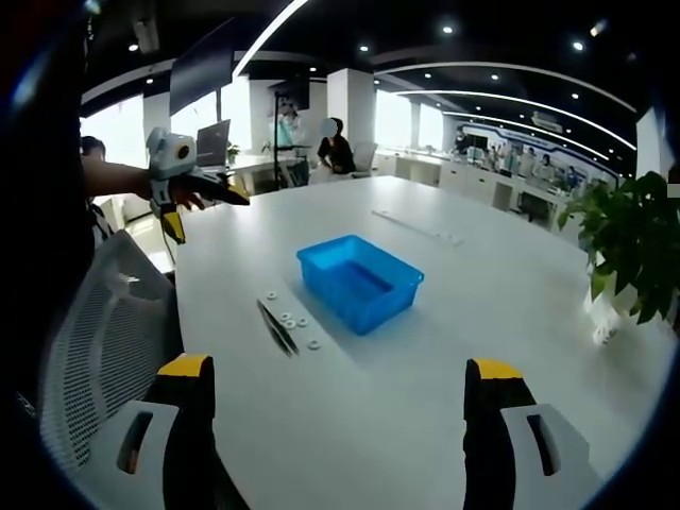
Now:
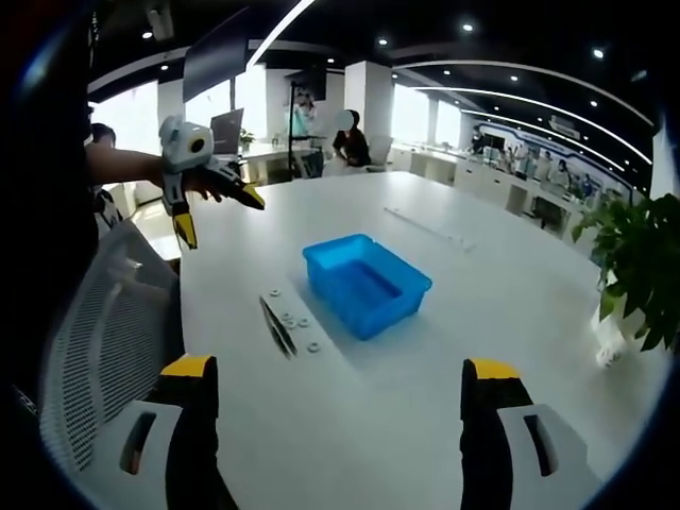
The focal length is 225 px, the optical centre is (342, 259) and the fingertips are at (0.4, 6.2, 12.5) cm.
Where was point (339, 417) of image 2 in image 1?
[343, 410]
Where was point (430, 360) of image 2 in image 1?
[428, 351]
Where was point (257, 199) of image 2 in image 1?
[244, 196]
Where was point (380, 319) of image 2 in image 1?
[376, 314]
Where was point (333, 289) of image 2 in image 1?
[329, 288]
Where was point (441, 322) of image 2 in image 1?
[436, 315]
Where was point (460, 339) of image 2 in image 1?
[455, 330]
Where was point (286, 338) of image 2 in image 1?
[286, 338]
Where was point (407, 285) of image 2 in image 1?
[399, 280]
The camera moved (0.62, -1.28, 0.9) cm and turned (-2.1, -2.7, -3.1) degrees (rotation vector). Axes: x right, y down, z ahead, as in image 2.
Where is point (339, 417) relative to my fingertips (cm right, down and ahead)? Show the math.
Same point in image 1: (343, 410)
Lens distortion: too large to triangulate
Depth ≈ 18.2 cm
Right of the camera ≈ -0.3 cm
Down from the camera ≈ 15.5 cm
From the fingertips = (right, down, depth) − fingertips = (-0.3, 15.5, 18.2) − (0.4, 6.2, 12.5) = (-0.7, 9.3, 5.7) cm
Would closing now pinch that exact spot? no
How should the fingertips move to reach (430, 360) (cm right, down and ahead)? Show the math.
Same point in image 1: (428, 351)
Lens distortion: too large to triangulate
Depth ≈ 23.9 cm
Right of the camera ≈ 10.8 cm
Down from the camera ≈ 12.3 cm
From the fingertips = (right, down, depth) − fingertips = (10.8, 12.3, 23.9) − (0.4, 6.2, 12.5) = (10.4, 6.1, 11.4) cm
Would closing now pinch that exact spot? no
